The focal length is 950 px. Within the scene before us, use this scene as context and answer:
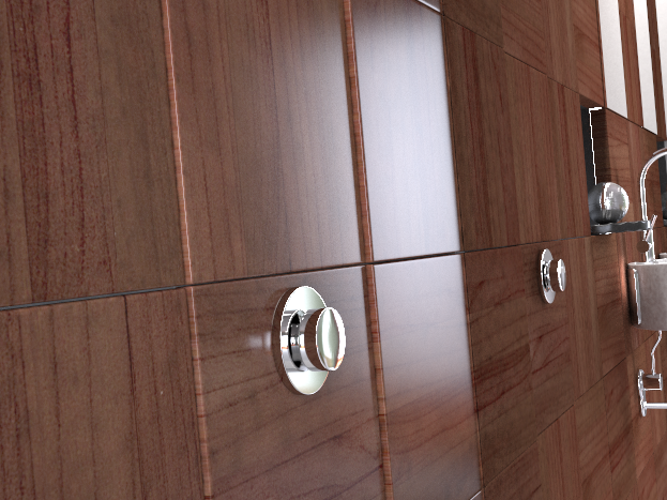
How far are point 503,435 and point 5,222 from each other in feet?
2.76

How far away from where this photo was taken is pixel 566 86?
1.19m

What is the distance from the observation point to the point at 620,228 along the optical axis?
1.17m

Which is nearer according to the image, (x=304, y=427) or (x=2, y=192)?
(x=2, y=192)

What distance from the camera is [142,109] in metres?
0.69

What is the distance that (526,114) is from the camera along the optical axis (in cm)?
122

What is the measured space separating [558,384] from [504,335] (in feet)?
0.31

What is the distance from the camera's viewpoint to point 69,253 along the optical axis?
0.61m

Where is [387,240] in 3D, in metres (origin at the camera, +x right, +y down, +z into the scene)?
(0.06, -0.01, 1.04)

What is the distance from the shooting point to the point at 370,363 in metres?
0.99

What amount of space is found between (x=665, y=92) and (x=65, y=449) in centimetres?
85

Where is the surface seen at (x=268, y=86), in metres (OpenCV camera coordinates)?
(-0.06, -0.14, 0.84)

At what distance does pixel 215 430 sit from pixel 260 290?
0.43ft

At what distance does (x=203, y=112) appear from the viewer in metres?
0.75

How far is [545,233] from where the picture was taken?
121cm

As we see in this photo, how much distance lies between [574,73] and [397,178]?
29cm

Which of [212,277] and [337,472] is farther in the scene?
[337,472]

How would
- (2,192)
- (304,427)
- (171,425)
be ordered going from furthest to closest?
(304,427), (171,425), (2,192)

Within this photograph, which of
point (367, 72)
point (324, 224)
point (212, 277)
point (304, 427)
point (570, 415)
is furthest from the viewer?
point (570, 415)

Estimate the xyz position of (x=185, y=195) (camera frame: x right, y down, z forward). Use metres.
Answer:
(-0.11, -0.04, 0.72)

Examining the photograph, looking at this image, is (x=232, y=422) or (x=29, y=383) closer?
(x=29, y=383)

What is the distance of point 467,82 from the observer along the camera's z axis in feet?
4.10

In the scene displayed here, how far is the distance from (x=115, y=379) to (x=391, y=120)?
54 centimetres
